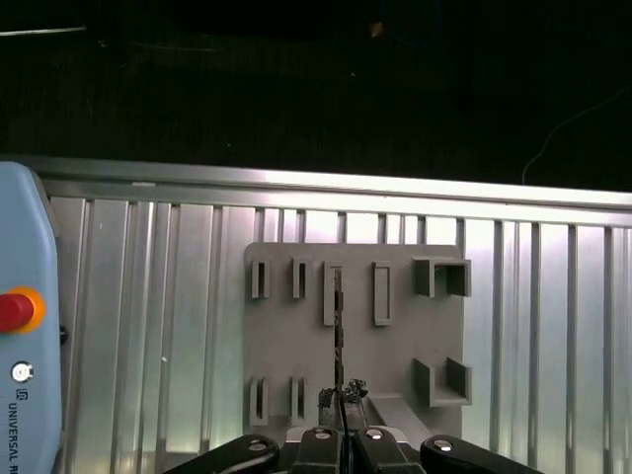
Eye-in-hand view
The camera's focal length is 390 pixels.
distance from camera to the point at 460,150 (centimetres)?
123.4
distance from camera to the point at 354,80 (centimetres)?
121.6
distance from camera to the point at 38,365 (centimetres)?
31.1
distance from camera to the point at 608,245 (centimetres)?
40.0
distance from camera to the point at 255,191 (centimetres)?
37.4
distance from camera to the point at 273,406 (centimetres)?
35.9
